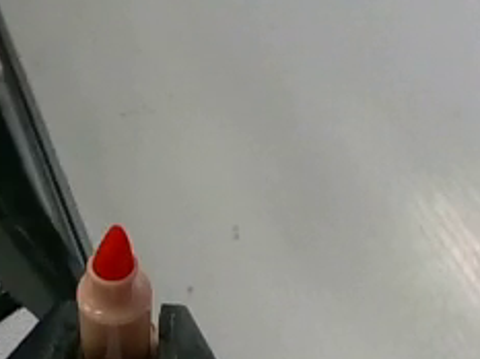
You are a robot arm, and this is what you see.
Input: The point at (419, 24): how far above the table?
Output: 0.0 cm
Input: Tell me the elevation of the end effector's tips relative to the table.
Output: 24.7 cm
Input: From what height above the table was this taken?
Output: 36.3 cm
